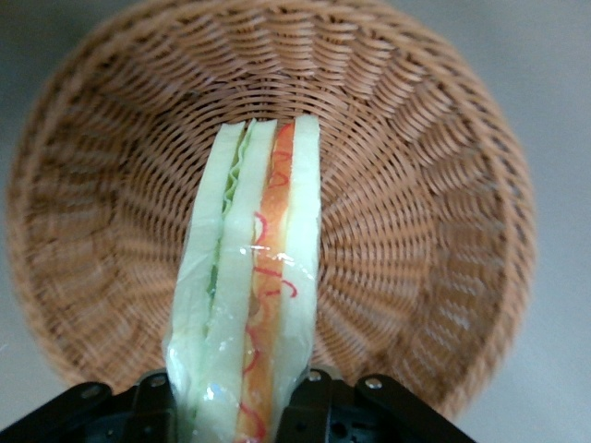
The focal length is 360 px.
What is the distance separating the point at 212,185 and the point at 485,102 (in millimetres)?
136

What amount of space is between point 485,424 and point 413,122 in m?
0.243

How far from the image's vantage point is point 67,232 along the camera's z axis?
0.720 ft

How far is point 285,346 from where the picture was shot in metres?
0.115

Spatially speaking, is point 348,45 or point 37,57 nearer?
point 348,45

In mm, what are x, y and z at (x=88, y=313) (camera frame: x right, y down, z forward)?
(-137, 57, 233)

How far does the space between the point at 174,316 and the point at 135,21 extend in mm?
143

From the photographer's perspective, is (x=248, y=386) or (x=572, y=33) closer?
(x=248, y=386)

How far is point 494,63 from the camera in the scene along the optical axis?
0.219 metres

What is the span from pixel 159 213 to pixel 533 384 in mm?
301

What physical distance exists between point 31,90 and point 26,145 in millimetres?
73

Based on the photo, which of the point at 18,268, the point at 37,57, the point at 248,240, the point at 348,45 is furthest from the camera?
the point at 37,57

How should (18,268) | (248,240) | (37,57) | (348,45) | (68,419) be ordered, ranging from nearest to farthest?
1. (68,419)
2. (248,240)
3. (348,45)
4. (18,268)
5. (37,57)

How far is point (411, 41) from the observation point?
0.551 ft

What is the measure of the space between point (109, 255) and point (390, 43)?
215 millimetres

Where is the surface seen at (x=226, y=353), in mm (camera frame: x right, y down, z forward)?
(-22, 40, 111)

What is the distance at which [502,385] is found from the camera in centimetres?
27.2

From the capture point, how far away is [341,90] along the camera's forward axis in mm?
214

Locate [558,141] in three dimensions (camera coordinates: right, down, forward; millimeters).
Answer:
(167, -54, 229)

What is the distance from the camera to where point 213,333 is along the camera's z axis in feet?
0.373

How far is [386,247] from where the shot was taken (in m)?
0.233

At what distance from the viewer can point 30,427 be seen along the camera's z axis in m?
0.095

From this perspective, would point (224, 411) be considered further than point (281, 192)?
No
